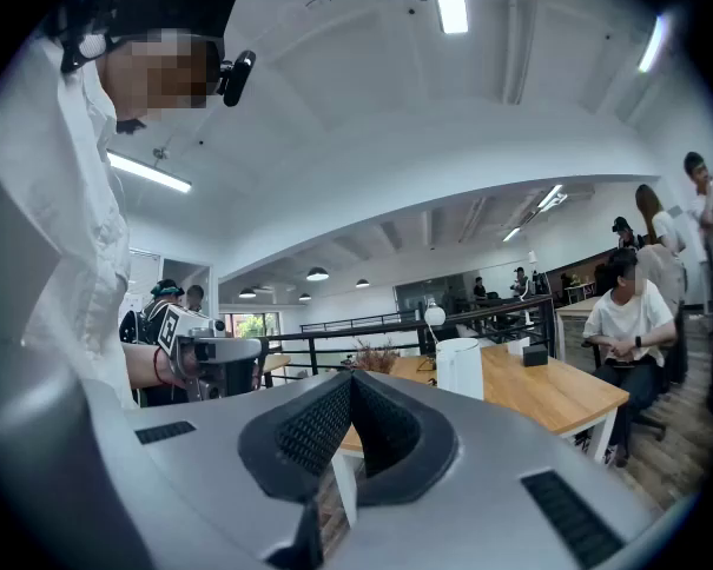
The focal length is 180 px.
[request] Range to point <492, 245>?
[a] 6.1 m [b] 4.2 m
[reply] [a] 6.1 m
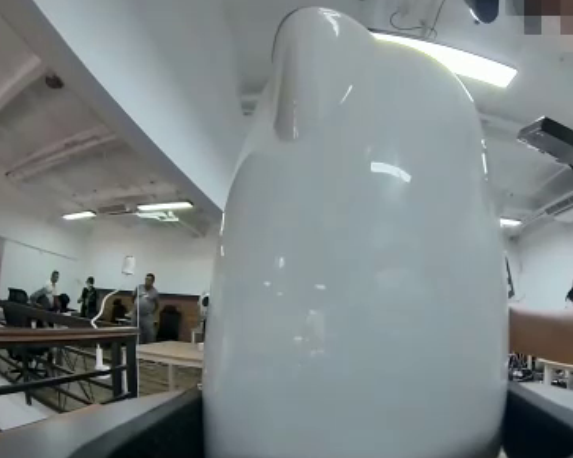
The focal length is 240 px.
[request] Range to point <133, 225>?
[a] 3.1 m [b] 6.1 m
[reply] [b] 6.1 m
